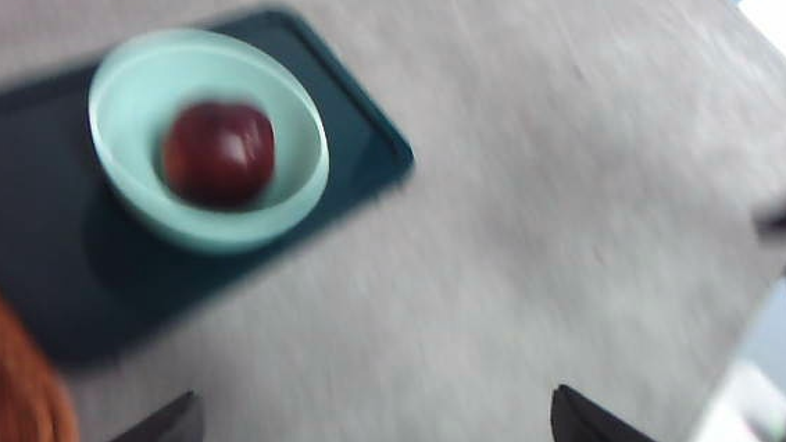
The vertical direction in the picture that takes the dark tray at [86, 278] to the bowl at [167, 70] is up.
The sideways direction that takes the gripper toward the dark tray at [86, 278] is left.
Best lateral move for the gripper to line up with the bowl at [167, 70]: left.
